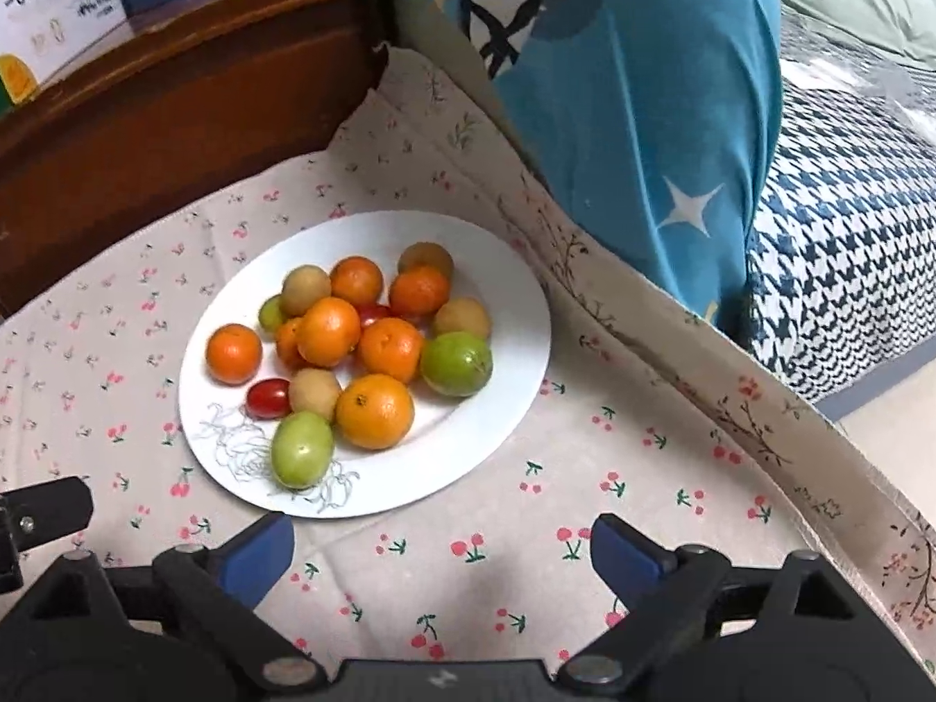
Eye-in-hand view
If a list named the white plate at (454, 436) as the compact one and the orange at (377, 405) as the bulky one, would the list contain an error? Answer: yes
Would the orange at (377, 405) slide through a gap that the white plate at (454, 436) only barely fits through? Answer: yes
